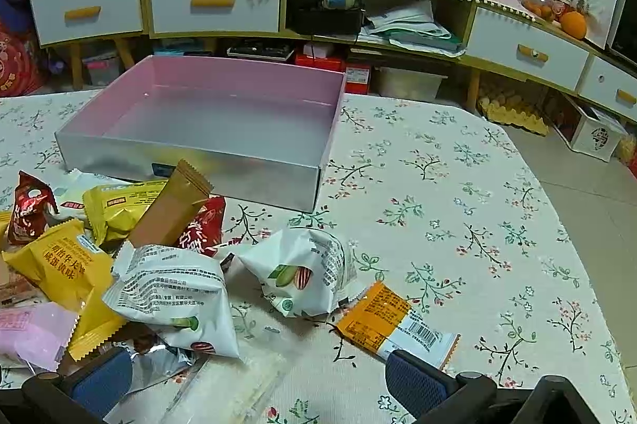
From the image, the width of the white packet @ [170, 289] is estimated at 6.4 centimetres.
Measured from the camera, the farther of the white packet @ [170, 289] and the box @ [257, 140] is the box.
